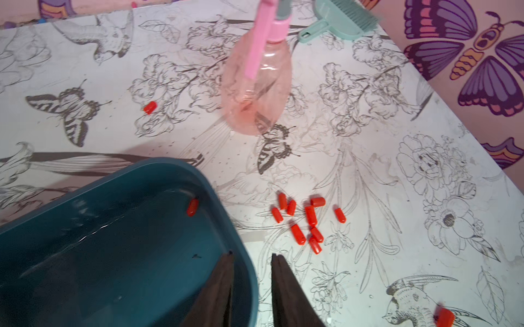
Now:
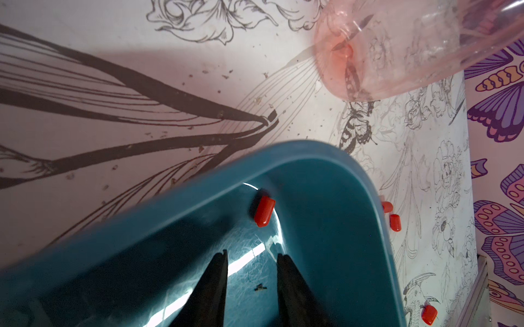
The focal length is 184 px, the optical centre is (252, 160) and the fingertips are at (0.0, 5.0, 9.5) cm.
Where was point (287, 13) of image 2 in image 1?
[204, 106]
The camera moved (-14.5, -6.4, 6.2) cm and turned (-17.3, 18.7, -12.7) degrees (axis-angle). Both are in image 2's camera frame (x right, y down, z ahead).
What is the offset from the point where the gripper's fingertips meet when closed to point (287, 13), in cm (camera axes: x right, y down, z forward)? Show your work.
In image 1: (204, 106)
Lens distortion: small
With the camera's turn undone = (204, 106) rotated by (17.3, -18.7, 12.7) degrees = (141, 0)
Shift in x = 141 - 287 = -146 px
Pixels from centre = 141 - 252 = -111 px
Depth = (focal length * move right - pixels from centre * move ahead) / shift = (184 * (-14.5) - (-111) * 6.2) / (-146) = (-2668 - (-688.2)) / (-146) = -1979.8 / (-146) = 13.6 cm
Right of the camera: about 2.6 cm
Down from the camera: about -10.2 cm
Offset = (right, down, depth) - fingertips = (2.6, -10.2, 13.6) - (0.0, 5.0, 9.5) = (2.6, -15.2, 4.1) cm
Is that point where the fingertips would close? no
